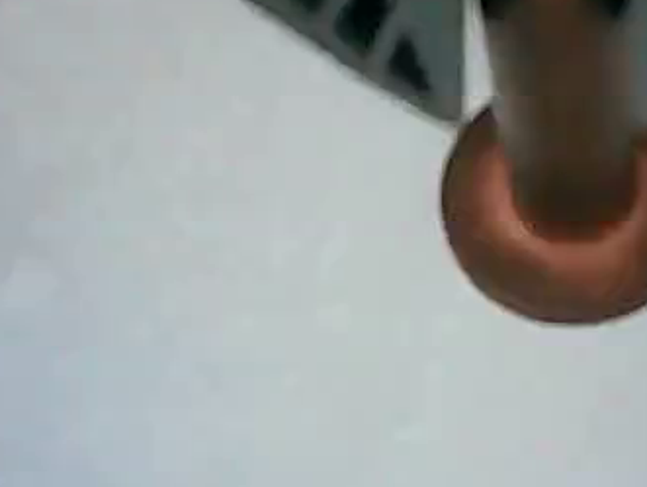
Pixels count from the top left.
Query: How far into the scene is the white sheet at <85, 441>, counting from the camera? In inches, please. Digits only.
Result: 10.0
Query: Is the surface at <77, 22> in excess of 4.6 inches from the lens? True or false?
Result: True
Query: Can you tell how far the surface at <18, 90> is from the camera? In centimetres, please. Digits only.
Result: 27.4
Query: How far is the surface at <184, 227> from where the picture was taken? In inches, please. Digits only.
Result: 10.3
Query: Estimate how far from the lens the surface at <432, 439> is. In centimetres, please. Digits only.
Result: 24.3
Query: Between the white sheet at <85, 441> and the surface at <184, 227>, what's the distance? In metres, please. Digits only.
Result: 0.068
